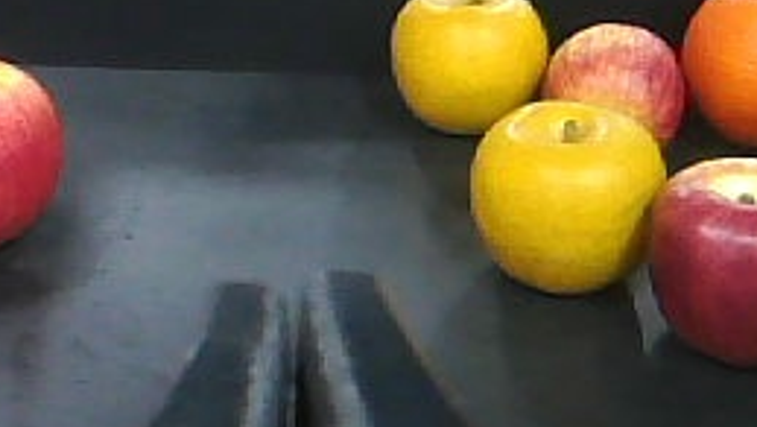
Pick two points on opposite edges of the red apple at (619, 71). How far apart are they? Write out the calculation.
True span ~ 6.8 cm
Edge pixels: (557, 48), (686, 97)
Span in pixels = sqrt((686 - 557)**2 + (97 - 48)**2) = 138 px
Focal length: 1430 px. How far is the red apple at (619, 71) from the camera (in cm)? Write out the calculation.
Depth = focal length * true span / span in pixels = 1430 * 6.8 / 138 = 70.5 cm
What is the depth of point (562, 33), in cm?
81.7
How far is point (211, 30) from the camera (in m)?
0.851
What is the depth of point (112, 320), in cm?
61.7
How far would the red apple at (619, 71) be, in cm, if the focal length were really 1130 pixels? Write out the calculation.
Depth = focal length * true span / span in pixels = 1130 * 6.8 / 138 = 55.7 cm
